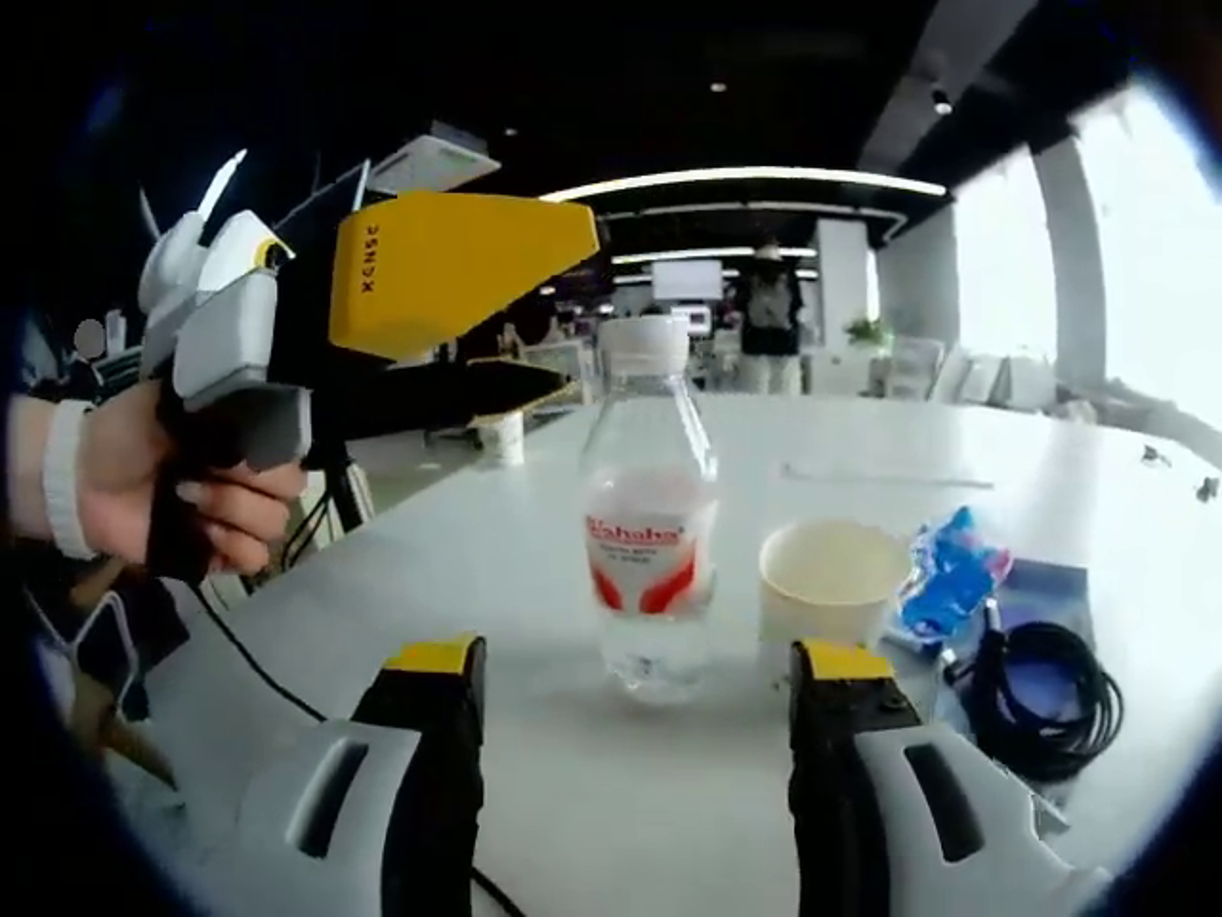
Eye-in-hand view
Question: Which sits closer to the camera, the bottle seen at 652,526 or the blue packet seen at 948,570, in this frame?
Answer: The bottle is in front.

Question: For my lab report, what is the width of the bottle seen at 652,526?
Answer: I'd estimate 5.0 cm.

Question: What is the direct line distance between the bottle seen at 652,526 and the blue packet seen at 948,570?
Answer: Somewhere around 22.2 cm.

